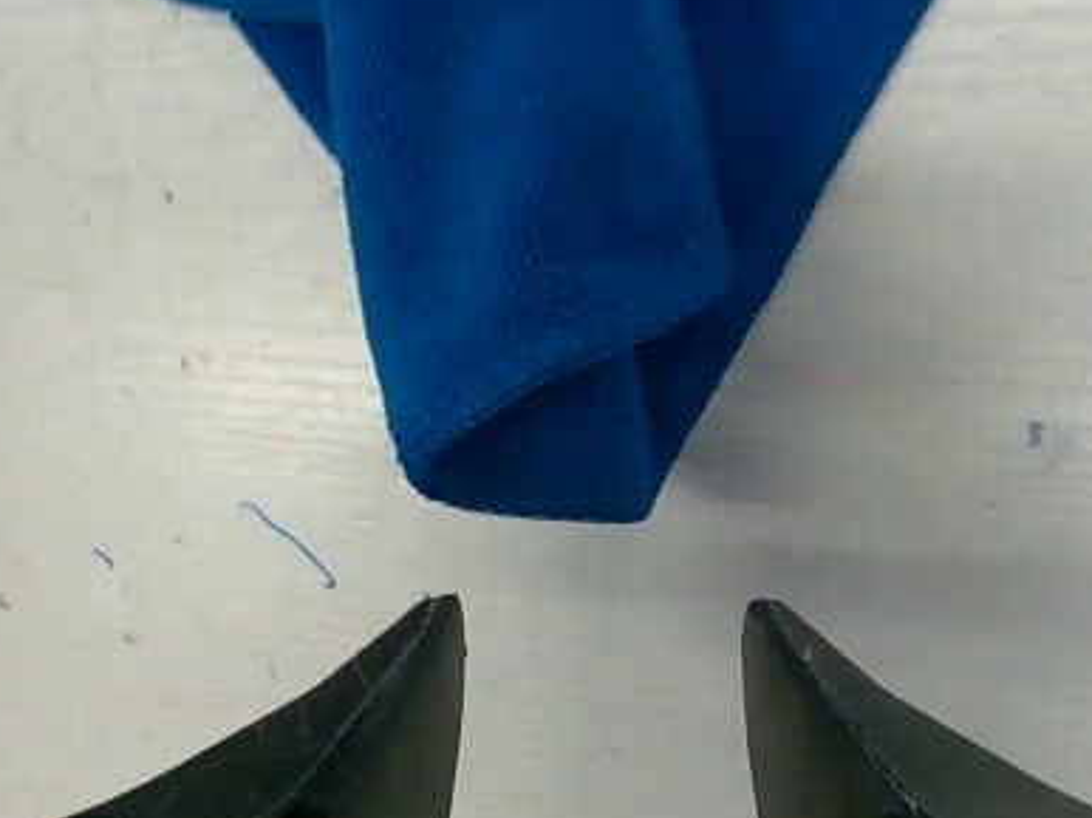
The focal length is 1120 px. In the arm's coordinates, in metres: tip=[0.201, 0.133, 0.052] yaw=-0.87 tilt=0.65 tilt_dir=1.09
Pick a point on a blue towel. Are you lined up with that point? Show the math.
Blue towel: pixel (584, 35)
Going straight down, the gripper lands at: (679, 526)
Gap right in the image ≈ -0.006 m
Gap up in the image ≈ 0.076 m
Image right, in the arm's axes = (cos(yaw), sin(yaw)) = (cos(-0.87), sin(-0.87)) = (0.645, -0.764)
Image up, in the arm's axes = (-sin(yaw), cos(yaw)) = (0.764, 0.645)
Move = gap right × image right + gap up × image up = -0.006 × (0.645, -0.764) + 0.076 × (0.764, 0.645) = (0.054, 0.054) m
Goal = tip + move = (0.201, 0.133) + (0.054, 0.054) = (0.255, 0.187) m
Length of the move = √(0.054² + 0.054²) = 0.076 m
Lined up (within 0.02 m)? 0.076 ≥ 0.02, so no
